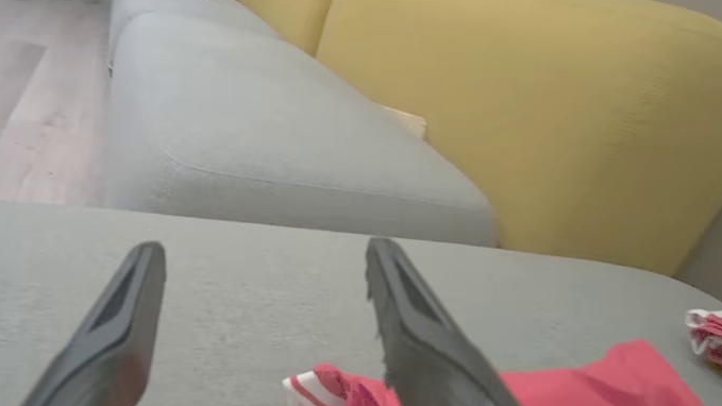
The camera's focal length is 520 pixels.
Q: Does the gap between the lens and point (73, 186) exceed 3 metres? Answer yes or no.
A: no
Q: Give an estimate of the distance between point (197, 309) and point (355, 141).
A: 0.545 metres
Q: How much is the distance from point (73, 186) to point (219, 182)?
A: 0.674 metres
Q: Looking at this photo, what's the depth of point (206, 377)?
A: 0.258 metres
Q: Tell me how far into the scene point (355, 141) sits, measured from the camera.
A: 0.818 metres
